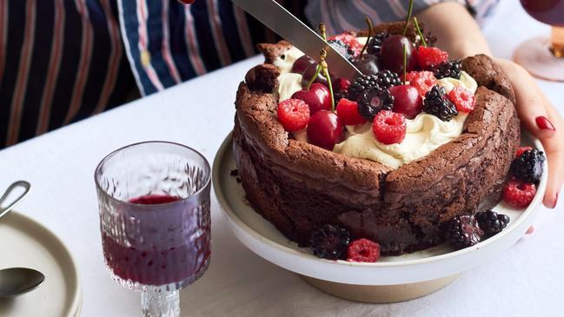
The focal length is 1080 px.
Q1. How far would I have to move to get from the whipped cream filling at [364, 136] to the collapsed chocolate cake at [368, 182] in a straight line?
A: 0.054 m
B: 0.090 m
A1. A

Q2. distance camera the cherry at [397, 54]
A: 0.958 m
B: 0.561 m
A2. A

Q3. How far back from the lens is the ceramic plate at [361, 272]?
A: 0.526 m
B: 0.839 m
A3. B

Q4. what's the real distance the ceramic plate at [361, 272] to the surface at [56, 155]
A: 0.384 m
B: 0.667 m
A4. A

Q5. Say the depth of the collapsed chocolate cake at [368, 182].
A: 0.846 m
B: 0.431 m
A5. A

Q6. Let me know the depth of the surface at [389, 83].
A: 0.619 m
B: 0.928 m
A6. B

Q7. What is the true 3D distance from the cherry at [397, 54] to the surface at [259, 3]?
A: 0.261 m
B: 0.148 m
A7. B

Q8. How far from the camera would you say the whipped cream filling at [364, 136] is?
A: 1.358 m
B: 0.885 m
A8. B

